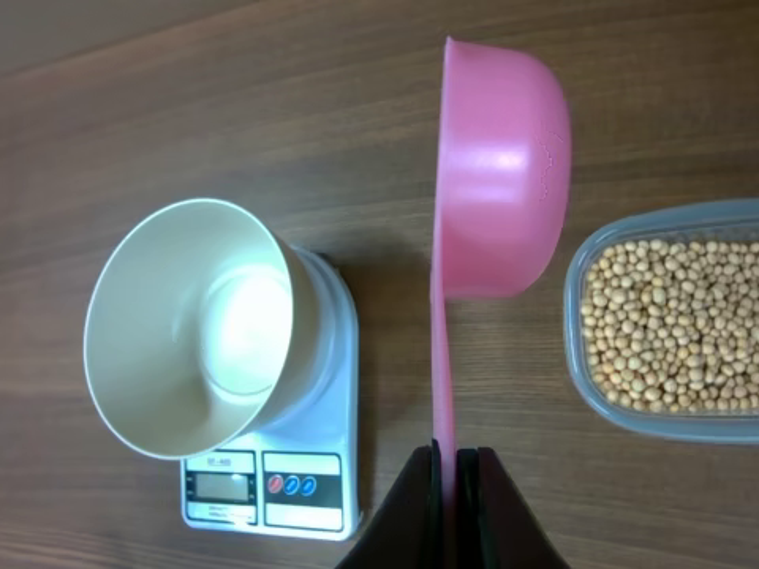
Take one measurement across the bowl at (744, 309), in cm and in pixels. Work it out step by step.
Actual size ~ 12.1 cm
Endpoints: (744, 199), (744, 441)
Apparent size = 441 - 199 = 242 px
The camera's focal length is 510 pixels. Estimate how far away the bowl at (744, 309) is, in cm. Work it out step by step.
Depth = focal length * actual size / apparent size = 510 * 12.1 / 242 = 25.5 cm
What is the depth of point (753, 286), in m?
0.29
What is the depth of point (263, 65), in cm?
48.4
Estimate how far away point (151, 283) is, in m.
0.37
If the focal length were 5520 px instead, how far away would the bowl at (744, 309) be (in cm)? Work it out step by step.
Depth = focal length * actual size / apparent size = 5520 * 12.1 / 242 = 276.0 cm
